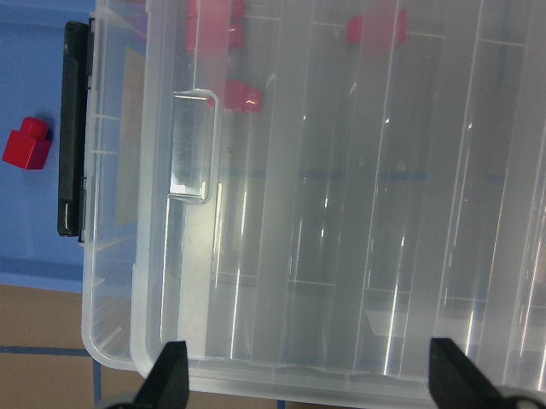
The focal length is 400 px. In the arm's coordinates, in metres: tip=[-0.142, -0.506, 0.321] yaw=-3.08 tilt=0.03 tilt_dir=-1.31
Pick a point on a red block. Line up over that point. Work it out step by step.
Red block: pixel (27, 146)
Going straight down, the gripper lands at: (289, 232)
Offset right in the image ≈ -0.295 m
Offset up in the image ≈ 0.109 m
Image right, in the arm's axes = (cos(yaw), sin(yaw)) = (cos(-3.08), sin(-3.08)) = (-0.998, -0.062)
Image up, in the arm's axes = (-sin(yaw), cos(yaw)) = (0.062, -0.998)
Move = offset right · image right + offset up · image up = -0.295 · (-0.998, -0.062) + 0.109 · (0.062, -0.998) = (0.301, -0.090) m
Goal = tip + move = (-0.142, -0.506) + (0.301, -0.090) = (0.159, -0.596) m
Length of the move = √(0.301² + (-0.090)²) = 0.314 m
Lined up already (within 0.02 m)? 0.314 ≥ 0.02, so no
